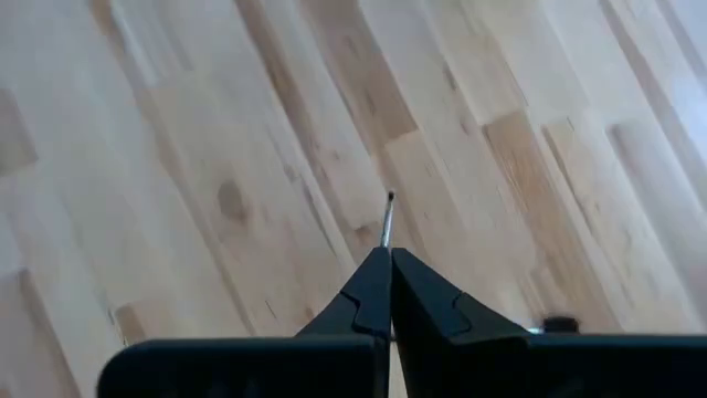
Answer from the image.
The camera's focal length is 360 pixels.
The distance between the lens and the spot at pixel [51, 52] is 27cm.
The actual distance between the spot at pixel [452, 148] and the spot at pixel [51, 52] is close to 32cm.
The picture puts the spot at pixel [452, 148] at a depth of 28cm.
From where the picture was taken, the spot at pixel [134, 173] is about 27cm away.
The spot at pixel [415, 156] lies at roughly 28cm from the camera.
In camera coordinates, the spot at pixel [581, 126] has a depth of 28cm.
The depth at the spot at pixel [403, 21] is 28cm.
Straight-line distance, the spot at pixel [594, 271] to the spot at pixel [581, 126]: 11cm.
